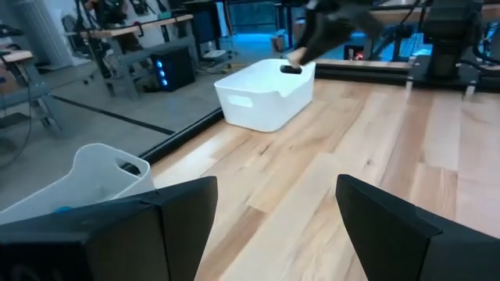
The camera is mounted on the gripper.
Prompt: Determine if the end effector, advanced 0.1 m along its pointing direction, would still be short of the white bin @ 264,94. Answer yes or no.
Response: Yes

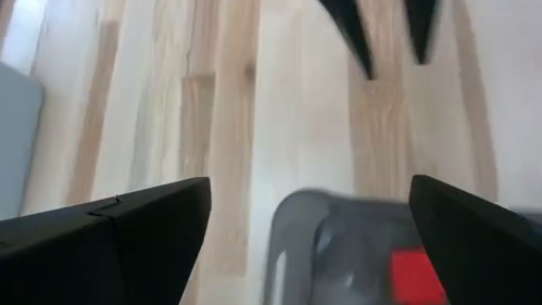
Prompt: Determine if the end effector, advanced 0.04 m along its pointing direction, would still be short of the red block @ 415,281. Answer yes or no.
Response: Yes

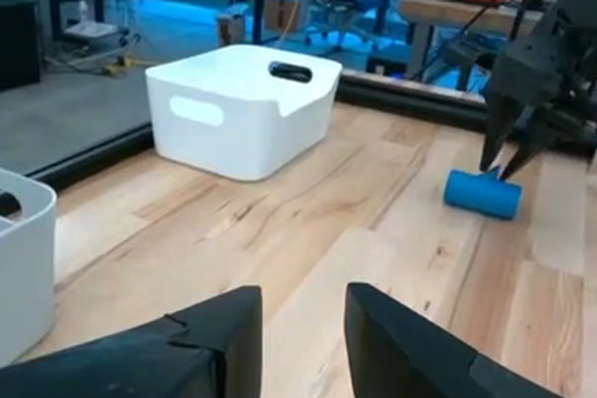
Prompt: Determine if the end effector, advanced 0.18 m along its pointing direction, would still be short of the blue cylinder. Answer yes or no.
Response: Yes

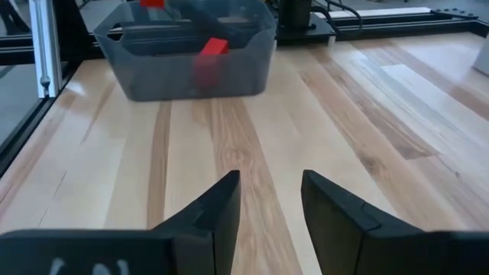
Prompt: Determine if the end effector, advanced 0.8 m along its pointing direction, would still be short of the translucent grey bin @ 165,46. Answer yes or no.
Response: No

